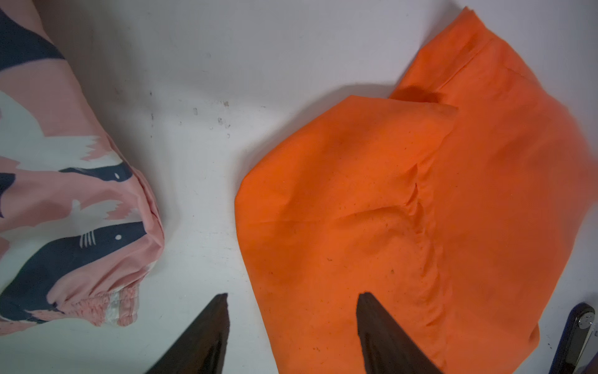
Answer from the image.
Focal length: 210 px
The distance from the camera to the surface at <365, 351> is 9 cm.
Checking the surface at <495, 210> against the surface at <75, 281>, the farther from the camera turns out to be the surface at <495, 210>.
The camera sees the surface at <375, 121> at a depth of 19 cm.
